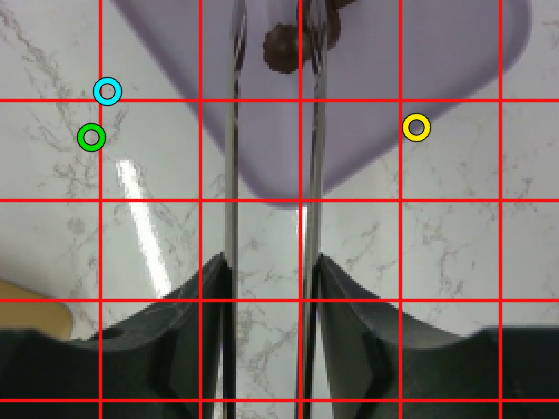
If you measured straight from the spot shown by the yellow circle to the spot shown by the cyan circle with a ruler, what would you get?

0.216 metres or so.

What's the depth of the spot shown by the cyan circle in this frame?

The spot shown by the cyan circle sits about 0.245 metres away.

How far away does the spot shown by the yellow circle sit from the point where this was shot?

Estimated at 0.255 metres.

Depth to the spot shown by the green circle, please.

0.252 metres.

